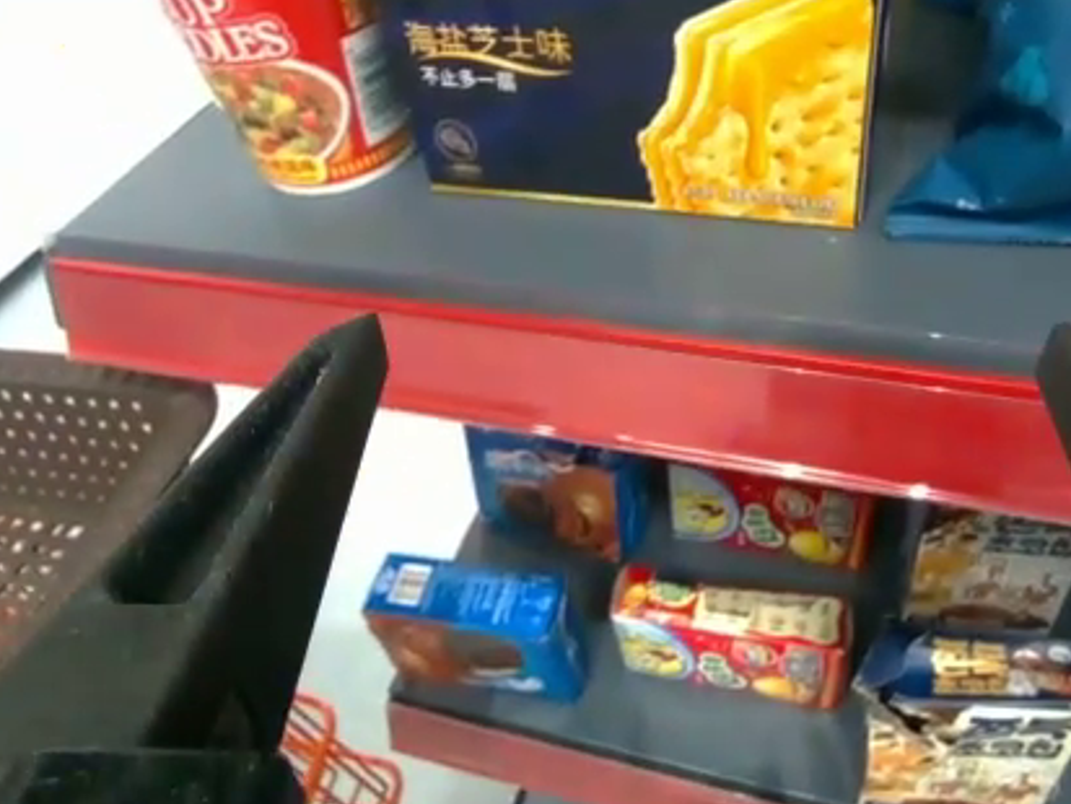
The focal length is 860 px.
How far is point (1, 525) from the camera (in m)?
0.42
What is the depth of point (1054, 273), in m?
0.26
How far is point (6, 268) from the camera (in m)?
1.59
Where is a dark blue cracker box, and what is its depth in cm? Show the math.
Position in the image: (470, 623)
Opposite edges: (363, 611), (582, 642)
Size in the image = √((582 − 363)² + (642 − 611)²) = 221 px
Real size ≈ 14.9 cm
Depth = focal length × real size ÷ size in the image = 860 × 14.9 ÷ 221 = 58.0 cm
